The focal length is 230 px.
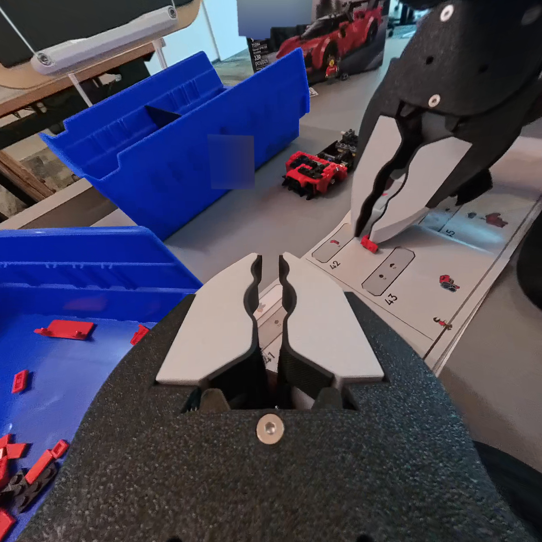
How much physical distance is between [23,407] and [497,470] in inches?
12.05

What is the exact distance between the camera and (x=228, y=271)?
4.30 inches

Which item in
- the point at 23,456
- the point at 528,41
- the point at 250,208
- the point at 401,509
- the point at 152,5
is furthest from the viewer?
the point at 152,5

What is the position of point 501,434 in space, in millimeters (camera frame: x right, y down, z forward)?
(121, 85, 119)

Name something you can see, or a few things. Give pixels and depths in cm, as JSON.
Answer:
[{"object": "sheet", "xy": [410, 293], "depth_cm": 17.2}, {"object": "blue bin", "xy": [88, 234], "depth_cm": 13.0}]

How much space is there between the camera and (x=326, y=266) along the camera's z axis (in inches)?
8.00

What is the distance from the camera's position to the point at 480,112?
126mm

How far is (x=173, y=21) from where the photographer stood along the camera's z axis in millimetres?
343

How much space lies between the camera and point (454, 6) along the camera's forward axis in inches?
4.92

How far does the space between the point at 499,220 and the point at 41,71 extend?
54.1 cm

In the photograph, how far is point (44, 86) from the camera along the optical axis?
1.03 metres

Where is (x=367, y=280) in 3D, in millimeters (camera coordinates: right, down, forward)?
(79, 8, 186)

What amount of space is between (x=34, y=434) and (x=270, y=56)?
2.148 feet

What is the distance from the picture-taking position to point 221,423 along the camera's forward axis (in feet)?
0.17

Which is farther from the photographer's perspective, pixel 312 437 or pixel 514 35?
pixel 514 35

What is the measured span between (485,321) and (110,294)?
0.27m

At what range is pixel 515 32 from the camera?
0.364 ft

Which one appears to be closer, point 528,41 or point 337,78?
point 528,41
